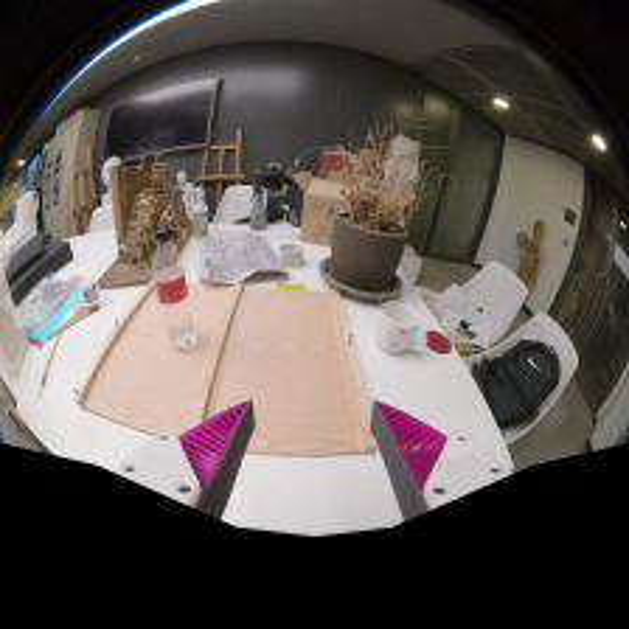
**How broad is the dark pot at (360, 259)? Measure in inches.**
7.1 in

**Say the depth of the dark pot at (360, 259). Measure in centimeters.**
63.6 cm

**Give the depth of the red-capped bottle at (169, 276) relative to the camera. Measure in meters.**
0.347 m

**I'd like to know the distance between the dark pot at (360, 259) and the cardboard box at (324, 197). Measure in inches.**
15.7 in

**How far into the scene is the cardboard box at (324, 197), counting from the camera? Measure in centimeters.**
88.0 cm

